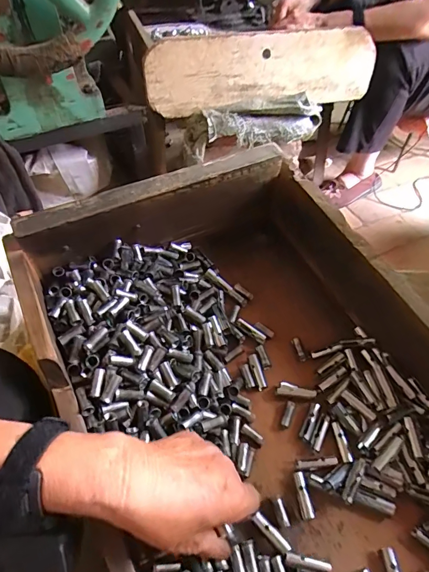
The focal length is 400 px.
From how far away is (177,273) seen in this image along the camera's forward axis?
0.468 metres

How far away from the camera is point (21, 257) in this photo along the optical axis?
0.388 metres

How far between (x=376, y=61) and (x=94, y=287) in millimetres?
966

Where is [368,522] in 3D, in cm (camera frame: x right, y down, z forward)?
(13.5, 20.8, 35.1)

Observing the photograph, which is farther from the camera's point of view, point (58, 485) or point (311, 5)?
point (311, 5)

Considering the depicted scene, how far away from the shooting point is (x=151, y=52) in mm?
820

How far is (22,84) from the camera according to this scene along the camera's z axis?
717 millimetres

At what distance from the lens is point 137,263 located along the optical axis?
444mm

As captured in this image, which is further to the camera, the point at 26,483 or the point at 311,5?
the point at 311,5

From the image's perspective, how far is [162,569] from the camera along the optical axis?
1.018 ft

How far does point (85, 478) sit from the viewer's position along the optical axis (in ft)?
0.837

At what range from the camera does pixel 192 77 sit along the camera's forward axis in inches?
34.07

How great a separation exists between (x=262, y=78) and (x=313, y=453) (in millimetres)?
831

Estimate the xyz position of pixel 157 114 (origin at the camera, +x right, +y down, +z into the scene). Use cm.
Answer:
(-12.7, -38.3, 89.3)

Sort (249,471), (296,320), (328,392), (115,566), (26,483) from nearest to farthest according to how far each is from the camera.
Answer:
(26,483)
(115,566)
(249,471)
(328,392)
(296,320)

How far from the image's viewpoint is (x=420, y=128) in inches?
54.94

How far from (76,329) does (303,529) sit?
10.65 inches

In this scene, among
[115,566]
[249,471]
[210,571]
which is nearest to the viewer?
[115,566]

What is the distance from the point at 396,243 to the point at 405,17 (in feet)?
1.938

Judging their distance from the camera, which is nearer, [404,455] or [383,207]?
[404,455]

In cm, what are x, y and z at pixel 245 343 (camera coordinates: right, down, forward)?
(3.4, 6.3, 43.7)

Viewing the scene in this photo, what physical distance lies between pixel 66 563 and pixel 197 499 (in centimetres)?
9.4

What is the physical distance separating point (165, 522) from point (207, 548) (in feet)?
0.210
